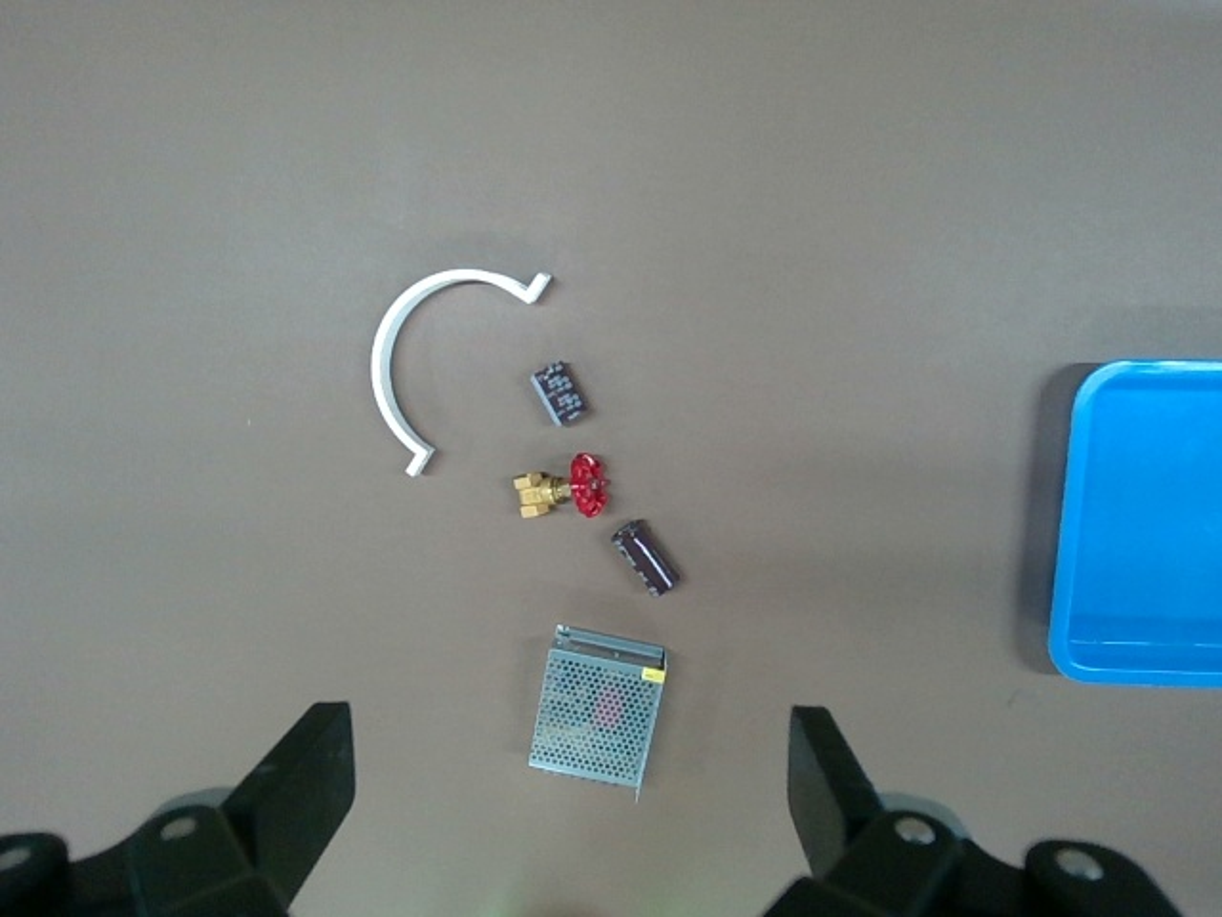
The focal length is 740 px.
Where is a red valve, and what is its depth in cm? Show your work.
Position in the image: (587, 478)
Endpoints: (589, 453), (589, 516)
Size in the image = 516 - 453 = 63 px
Actual size ~ 5.0 cm
Distance = focal length * actual size / size in the image = 740 * 5.0 / 63 = 58.7 cm
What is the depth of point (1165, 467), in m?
0.600
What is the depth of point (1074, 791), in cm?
64.9
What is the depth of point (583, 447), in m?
0.627
